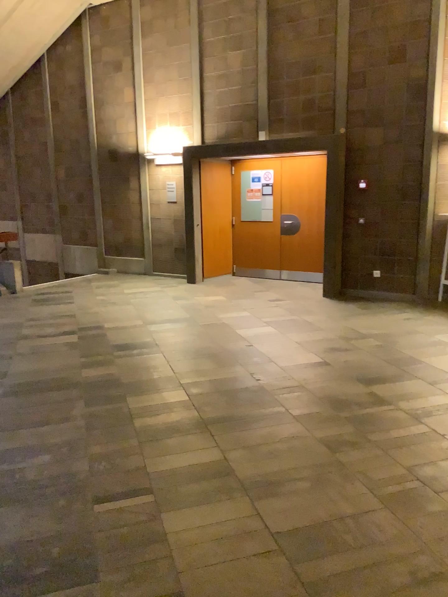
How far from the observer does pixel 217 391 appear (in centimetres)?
382

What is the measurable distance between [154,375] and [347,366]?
1.68 meters

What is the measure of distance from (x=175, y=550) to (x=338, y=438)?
133cm

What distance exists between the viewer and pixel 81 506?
2443 mm

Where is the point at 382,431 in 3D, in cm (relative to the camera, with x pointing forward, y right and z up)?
(315, 102, -89)

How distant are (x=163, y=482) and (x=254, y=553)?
690mm

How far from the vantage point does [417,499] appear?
2453 millimetres

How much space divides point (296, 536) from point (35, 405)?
2.23m

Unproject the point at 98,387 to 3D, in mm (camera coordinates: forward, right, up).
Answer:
(3922, -990, -754)

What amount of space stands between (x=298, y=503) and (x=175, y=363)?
2178 mm

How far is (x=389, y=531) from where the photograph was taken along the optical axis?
223 cm

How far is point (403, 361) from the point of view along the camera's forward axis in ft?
14.5

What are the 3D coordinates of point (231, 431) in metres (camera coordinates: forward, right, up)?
(3.19, 0.05, -0.90)

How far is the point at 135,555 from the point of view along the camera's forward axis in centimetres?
211

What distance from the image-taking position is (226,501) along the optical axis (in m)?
2.46

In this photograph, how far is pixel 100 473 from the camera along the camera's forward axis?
8.95 feet

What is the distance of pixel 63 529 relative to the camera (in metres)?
2.28
